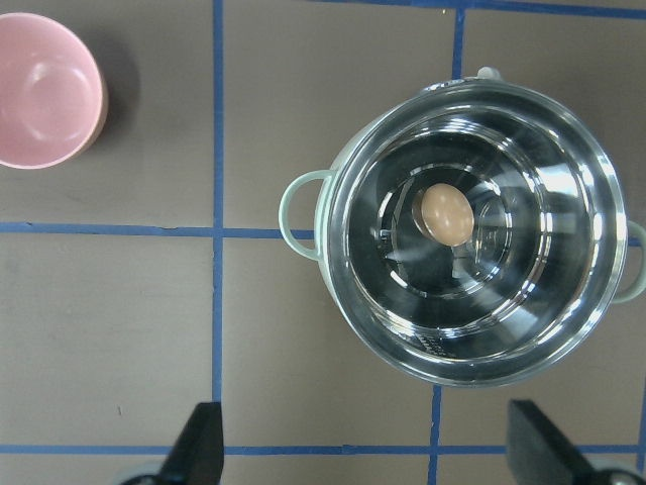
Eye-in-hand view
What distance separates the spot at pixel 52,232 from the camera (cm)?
It's about 47.6 cm away.

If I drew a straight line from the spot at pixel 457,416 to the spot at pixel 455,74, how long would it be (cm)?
It's about 36.8 cm.

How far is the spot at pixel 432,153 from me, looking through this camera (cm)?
I'd say 43.0 cm.

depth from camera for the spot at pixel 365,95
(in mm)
I'd estimate 478 mm.

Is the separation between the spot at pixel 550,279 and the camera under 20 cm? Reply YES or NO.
NO

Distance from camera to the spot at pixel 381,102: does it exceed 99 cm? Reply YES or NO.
NO

